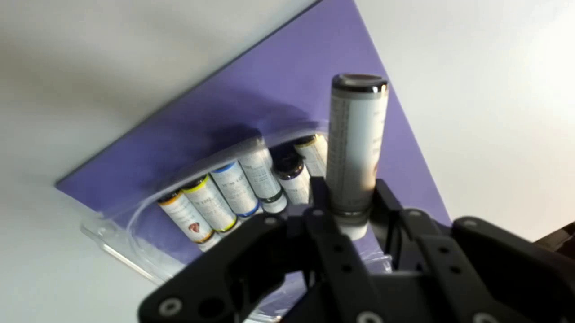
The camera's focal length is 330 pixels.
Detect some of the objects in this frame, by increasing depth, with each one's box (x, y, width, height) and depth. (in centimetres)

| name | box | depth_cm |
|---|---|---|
| purple square board | [56, 0, 394, 262] | 23.7 |
| clear plastic container | [81, 122, 310, 200] | 31.1 |

